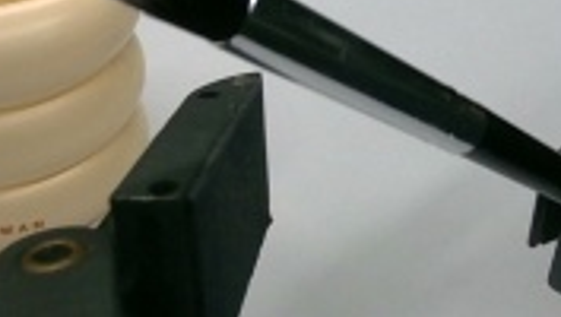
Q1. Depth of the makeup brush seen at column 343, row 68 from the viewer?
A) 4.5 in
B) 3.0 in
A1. B

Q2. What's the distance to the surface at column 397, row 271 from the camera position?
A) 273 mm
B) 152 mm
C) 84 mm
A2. A

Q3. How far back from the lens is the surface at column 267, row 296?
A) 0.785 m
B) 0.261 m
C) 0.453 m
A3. B

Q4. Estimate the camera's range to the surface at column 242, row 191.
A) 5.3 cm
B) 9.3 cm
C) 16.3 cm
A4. B

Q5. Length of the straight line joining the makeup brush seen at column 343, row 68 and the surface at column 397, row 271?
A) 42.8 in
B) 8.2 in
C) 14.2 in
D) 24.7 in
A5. B

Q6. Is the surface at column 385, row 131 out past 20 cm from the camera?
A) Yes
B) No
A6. A

